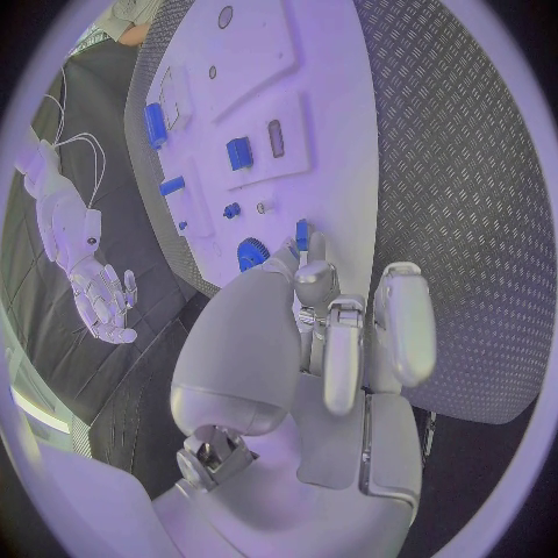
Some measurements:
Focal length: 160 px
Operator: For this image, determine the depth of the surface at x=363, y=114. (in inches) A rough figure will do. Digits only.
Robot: 3
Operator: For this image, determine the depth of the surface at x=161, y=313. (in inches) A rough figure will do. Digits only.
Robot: 38
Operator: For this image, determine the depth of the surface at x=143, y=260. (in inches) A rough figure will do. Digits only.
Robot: 32
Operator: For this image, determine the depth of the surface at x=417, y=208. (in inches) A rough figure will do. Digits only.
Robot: 3
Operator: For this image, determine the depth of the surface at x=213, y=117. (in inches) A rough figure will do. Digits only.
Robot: 5
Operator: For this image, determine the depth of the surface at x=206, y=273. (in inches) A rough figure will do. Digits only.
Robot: 14
